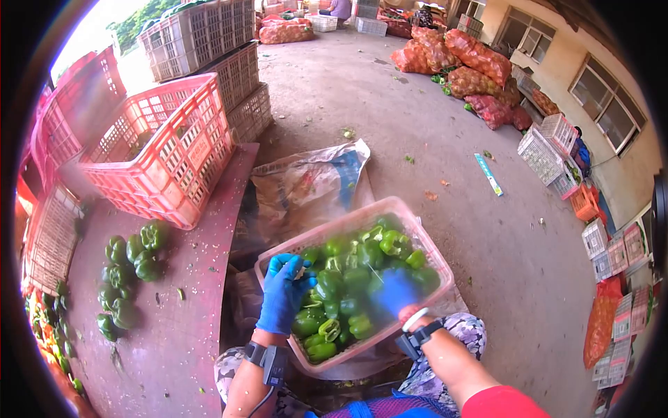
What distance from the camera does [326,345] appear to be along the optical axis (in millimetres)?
501

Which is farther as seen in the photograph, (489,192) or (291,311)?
(489,192)

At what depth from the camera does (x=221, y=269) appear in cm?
45.2

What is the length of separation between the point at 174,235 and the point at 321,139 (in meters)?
0.94

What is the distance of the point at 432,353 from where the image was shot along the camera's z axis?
0.33 metres

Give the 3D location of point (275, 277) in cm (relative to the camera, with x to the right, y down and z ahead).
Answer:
(-11.6, 9.6, 35.8)

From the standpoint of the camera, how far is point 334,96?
142.8 centimetres

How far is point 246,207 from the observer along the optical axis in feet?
2.87

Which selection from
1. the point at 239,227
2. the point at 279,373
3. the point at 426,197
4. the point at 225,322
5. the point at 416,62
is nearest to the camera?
the point at 279,373

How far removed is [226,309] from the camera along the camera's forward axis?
26.04 inches

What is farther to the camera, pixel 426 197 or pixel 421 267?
pixel 426 197

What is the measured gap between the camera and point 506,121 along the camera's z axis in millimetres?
1726

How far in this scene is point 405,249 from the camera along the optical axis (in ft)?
2.18

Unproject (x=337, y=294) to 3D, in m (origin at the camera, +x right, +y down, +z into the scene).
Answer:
(-0.008, 0.192, 0.555)

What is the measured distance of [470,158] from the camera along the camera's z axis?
1.31m

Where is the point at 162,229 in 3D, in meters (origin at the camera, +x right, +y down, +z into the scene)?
(-0.506, 0.017, 0.451)

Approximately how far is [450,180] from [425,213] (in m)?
0.34

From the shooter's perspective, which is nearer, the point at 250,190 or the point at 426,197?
the point at 250,190

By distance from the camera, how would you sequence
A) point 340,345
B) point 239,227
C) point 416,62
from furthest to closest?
point 416,62 → point 239,227 → point 340,345

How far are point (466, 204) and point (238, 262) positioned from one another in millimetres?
1201

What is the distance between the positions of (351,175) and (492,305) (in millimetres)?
999

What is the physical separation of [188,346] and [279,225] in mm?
610

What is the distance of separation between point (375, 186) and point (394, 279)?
2.106 feet
